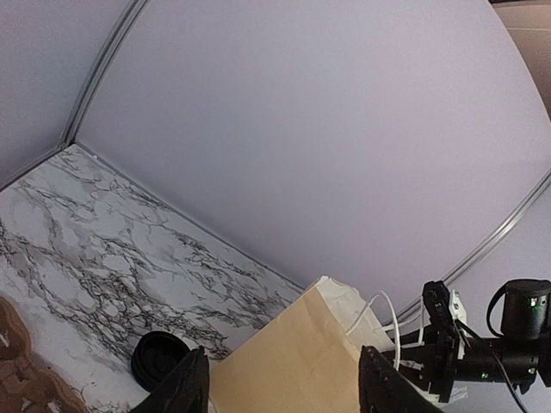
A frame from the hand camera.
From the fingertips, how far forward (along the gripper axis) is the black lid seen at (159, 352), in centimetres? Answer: 18.4
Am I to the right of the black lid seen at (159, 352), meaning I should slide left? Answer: Yep.
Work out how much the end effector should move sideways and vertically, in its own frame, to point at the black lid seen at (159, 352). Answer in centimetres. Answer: left: 17.8 and down: 25.0
